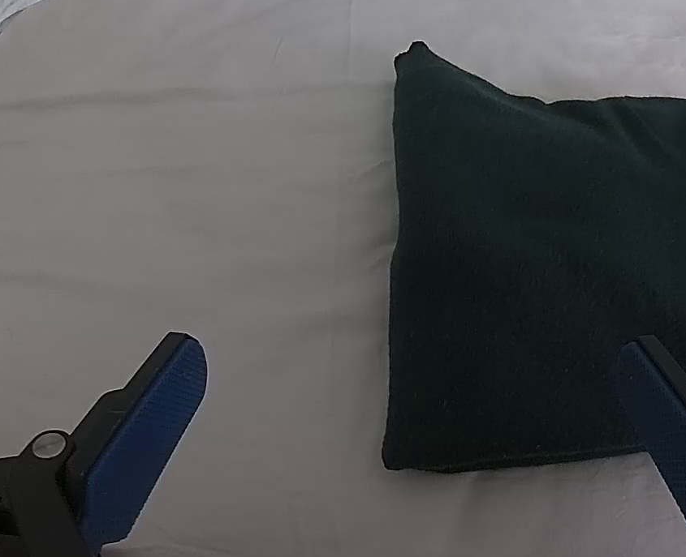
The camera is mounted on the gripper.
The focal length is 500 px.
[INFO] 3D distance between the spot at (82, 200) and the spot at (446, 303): 12.6 inches
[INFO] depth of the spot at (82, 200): 15.3 inches
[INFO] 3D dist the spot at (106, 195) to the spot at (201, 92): 6.0 inches
